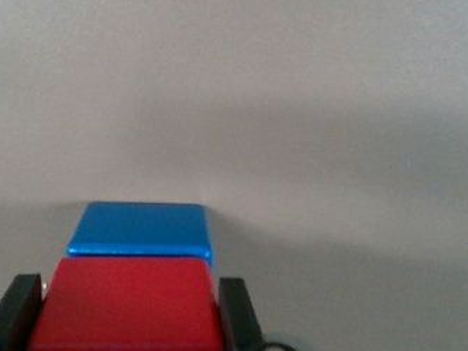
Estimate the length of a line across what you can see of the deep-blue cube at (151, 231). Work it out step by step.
True size ≈ 5.0 cm
Endpoints: (76, 227), (207, 234)
Apparent size = √((207 − 76)² + (234 − 227)²) = 131 px
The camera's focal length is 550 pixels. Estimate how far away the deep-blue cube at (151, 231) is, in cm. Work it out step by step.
Depth = focal length × true size / apparent size = 550 × 5.0 / 131 = 21.0 cm
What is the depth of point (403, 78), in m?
0.222
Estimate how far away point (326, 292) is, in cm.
23.6
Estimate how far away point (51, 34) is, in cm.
22.2
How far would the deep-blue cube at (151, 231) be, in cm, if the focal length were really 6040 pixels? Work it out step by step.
Depth = focal length × true size / apparent size = 6040 × 5.0 / 131 = 230.5 cm
